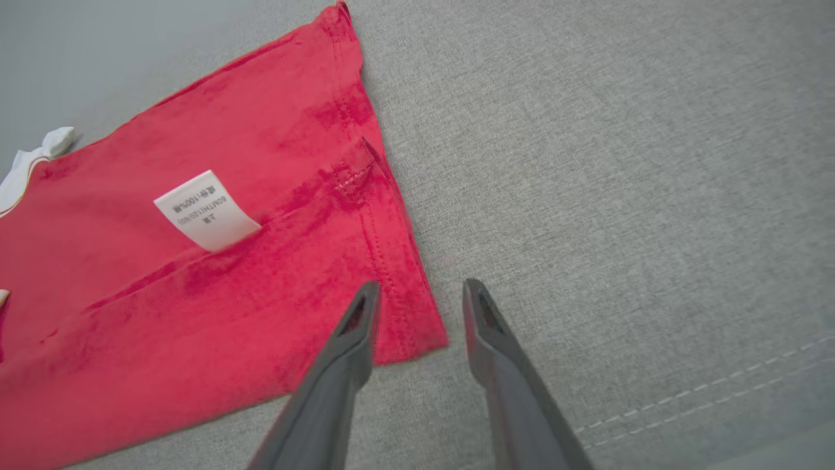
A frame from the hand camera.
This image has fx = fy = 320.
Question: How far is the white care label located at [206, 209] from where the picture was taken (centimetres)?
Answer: 12.7 centimetres.

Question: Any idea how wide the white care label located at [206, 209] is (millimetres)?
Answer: 32 millimetres.

